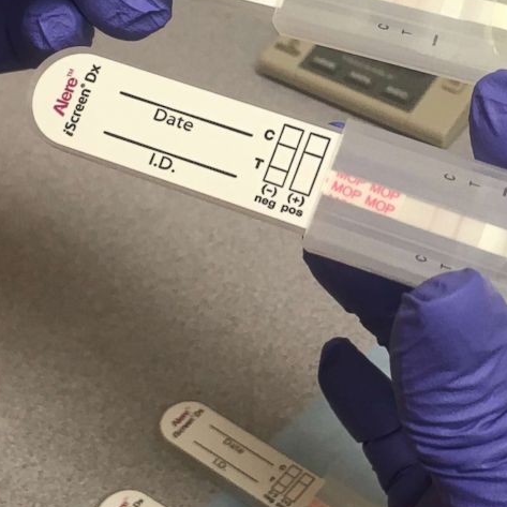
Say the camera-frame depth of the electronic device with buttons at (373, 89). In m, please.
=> 0.498 metres
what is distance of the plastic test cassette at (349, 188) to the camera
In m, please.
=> 0.300 metres
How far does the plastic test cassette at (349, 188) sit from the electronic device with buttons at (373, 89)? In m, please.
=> 0.200 metres
